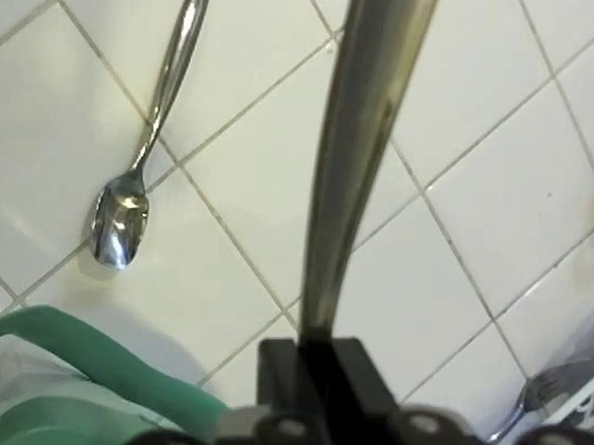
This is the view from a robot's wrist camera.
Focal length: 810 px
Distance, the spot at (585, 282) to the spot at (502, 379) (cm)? 8.9cm
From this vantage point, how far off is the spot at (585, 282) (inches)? 23.7in
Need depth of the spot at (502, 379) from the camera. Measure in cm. 58.5cm
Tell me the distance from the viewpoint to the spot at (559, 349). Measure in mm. 605mm
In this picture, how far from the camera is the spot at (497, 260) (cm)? 55.8cm
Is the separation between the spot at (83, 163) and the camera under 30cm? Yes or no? no
